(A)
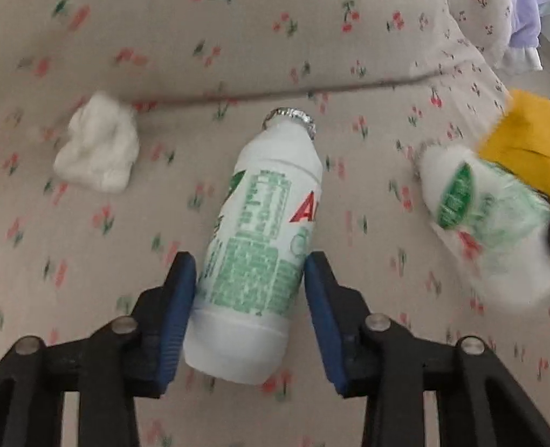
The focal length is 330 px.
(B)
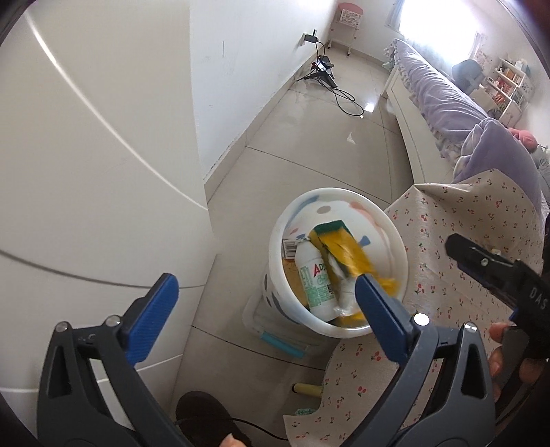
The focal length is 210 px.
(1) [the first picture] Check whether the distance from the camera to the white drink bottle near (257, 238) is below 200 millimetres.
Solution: Yes.
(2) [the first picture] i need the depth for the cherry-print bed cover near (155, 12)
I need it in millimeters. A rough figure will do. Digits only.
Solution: 100
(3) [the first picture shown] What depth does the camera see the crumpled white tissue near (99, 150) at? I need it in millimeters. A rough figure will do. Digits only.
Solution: 133
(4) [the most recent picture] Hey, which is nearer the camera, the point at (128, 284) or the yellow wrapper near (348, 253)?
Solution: point at (128, 284)
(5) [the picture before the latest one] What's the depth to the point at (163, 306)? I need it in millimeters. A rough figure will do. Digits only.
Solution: 87
